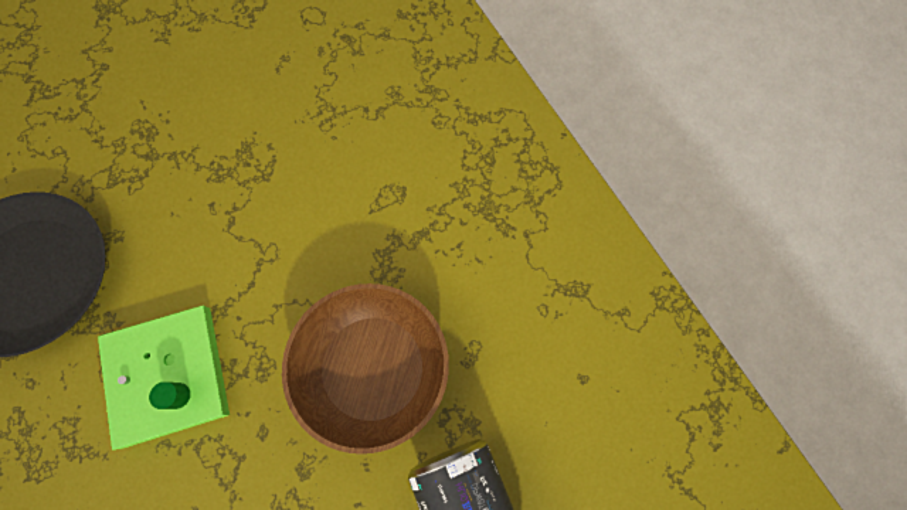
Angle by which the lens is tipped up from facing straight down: 16 deg
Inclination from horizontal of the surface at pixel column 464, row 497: 5 deg
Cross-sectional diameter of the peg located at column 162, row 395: 2.4 cm
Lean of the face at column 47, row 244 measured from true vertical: 90 deg
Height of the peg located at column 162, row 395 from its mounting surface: 2.7 cm
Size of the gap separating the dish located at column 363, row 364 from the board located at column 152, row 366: 7.0 cm
